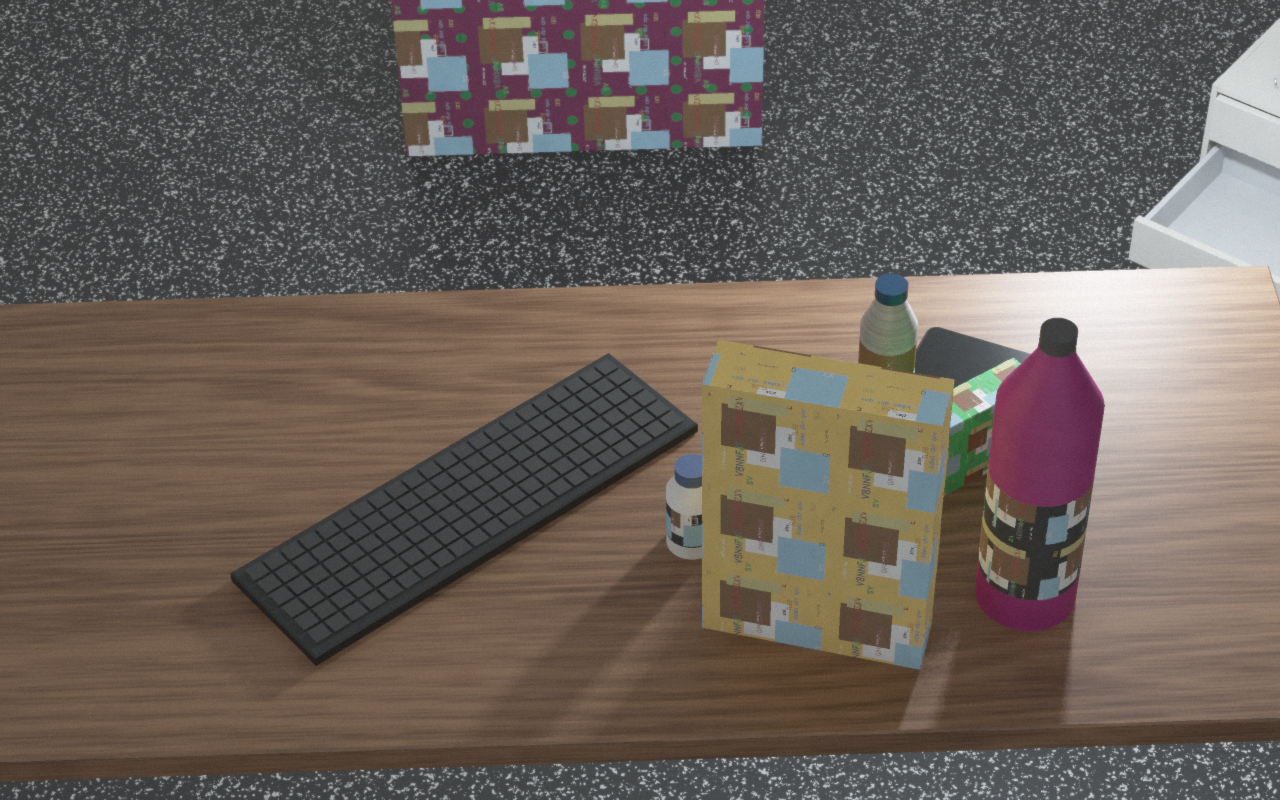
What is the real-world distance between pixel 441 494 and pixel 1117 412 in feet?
2.091

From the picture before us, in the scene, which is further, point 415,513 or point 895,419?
point 415,513

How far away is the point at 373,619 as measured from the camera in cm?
222.4

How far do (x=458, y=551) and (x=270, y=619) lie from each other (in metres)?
0.175

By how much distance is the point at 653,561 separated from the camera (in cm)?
228.6

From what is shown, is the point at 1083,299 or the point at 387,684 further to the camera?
the point at 1083,299

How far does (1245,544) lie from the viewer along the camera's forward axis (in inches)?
90.09

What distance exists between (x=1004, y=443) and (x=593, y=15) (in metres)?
2.020

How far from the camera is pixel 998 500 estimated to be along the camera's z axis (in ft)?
7.007

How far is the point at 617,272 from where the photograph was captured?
3.947 m

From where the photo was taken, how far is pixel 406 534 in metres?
2.291

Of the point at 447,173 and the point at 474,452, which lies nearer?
the point at 474,452

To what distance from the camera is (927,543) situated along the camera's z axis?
2.082m

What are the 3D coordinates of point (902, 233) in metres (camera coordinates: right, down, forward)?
(0.408, -0.259, 4.002)

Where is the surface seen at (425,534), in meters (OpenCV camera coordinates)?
(-0.191, 0.120, 2.291)

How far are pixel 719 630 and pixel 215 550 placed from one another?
1.511ft

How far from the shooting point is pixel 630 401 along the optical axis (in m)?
2.409
